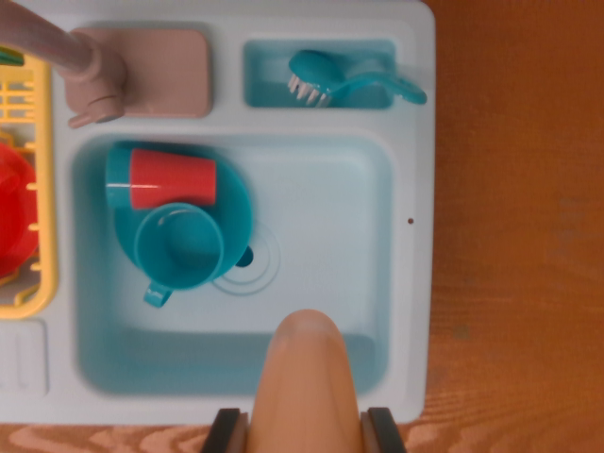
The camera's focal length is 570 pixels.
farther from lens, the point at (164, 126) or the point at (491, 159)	The point at (491, 159)
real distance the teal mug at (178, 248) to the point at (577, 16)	342 mm
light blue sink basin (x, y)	(329, 199)
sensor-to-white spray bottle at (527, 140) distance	Not found
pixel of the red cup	(170, 179)
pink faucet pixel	(104, 70)
